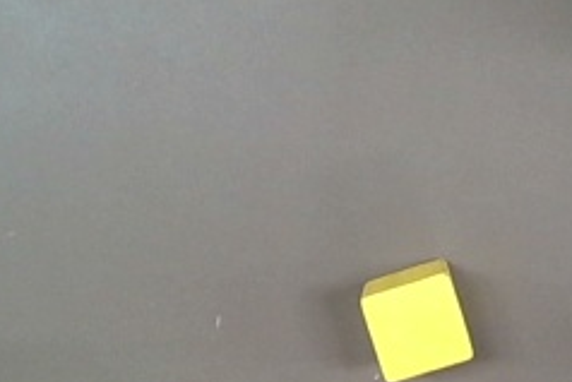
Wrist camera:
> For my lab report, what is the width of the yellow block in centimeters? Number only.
5.0
